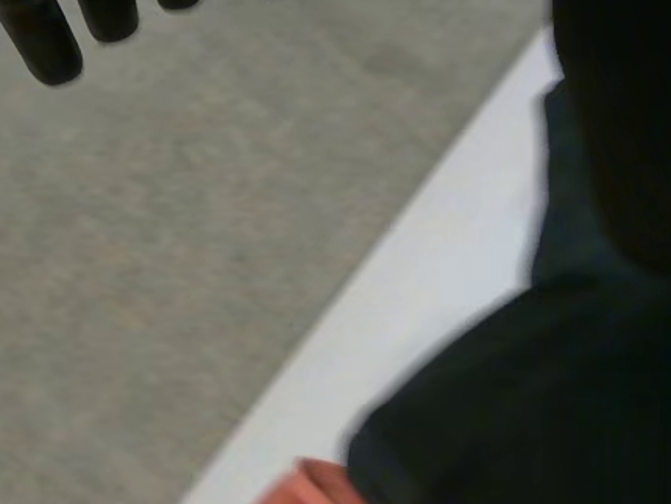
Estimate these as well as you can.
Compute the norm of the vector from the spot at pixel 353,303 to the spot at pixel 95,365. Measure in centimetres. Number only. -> 24.2
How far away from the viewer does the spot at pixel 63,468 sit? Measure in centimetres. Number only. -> 55.8
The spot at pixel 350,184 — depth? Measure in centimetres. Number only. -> 60.0
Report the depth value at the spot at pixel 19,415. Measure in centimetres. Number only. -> 54.1
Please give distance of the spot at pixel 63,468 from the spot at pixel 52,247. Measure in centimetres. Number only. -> 20.5
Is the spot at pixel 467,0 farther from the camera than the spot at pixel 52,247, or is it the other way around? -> spot at pixel 467,0
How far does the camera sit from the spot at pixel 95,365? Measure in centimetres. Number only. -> 55.4
